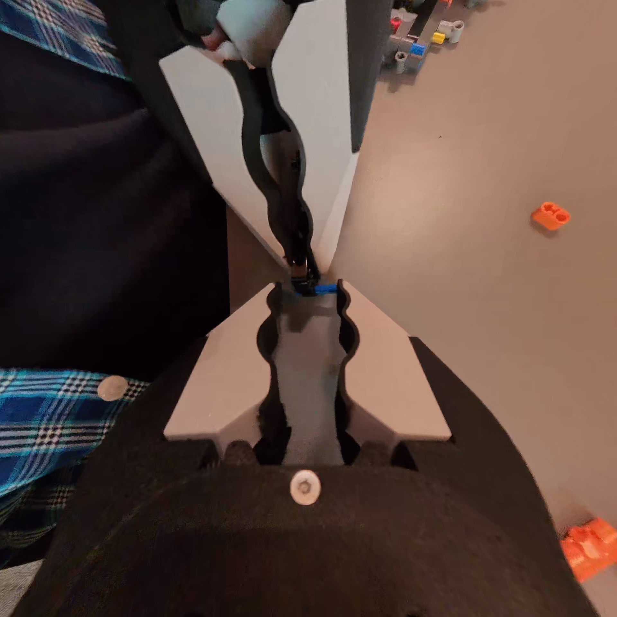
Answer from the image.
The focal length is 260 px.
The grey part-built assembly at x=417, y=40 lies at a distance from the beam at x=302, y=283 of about 0.186 metres.
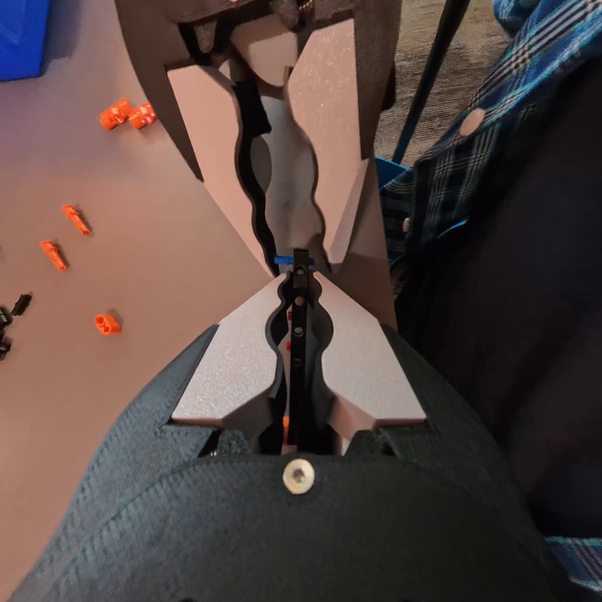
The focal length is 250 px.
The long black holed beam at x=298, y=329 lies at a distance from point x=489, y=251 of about 0.091 metres.
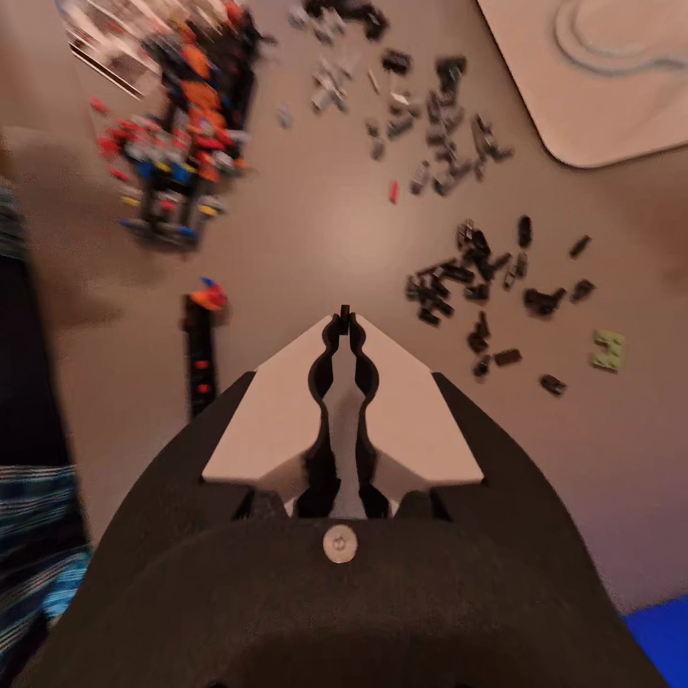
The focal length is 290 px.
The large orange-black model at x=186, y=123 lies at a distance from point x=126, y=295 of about 0.149 metres.
